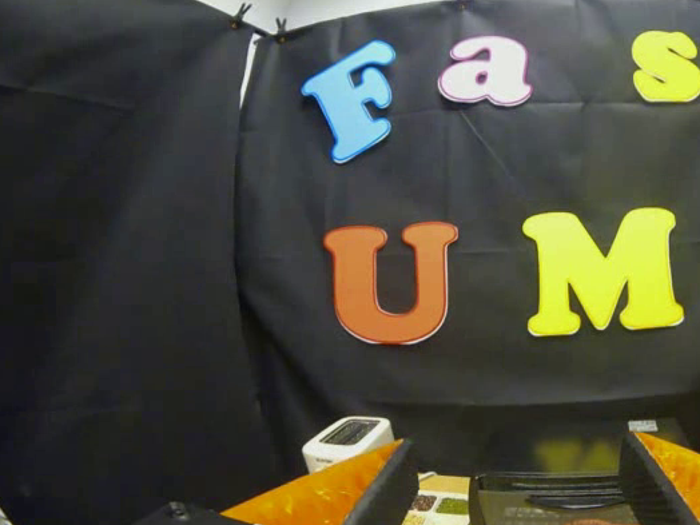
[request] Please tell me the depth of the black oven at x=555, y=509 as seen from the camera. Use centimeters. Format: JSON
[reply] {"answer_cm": 42.5}
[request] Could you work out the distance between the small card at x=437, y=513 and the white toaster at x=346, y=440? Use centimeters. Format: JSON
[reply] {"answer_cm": 21.7}
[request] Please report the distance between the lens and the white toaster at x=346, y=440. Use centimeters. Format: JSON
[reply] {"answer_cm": 71.6}
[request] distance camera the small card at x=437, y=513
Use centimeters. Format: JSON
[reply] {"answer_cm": 62.0}
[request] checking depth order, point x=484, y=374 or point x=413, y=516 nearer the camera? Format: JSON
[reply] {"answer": "point x=413, y=516"}
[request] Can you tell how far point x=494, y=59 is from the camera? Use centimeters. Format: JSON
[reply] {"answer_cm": 86.6}
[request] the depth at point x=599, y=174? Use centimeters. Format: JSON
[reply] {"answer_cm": 75.2}
